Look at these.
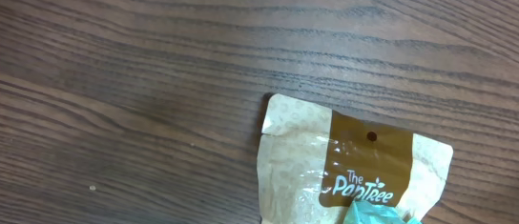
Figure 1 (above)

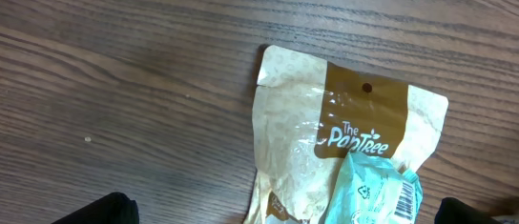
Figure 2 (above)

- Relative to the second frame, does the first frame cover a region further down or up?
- up
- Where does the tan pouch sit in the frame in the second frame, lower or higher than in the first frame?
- higher
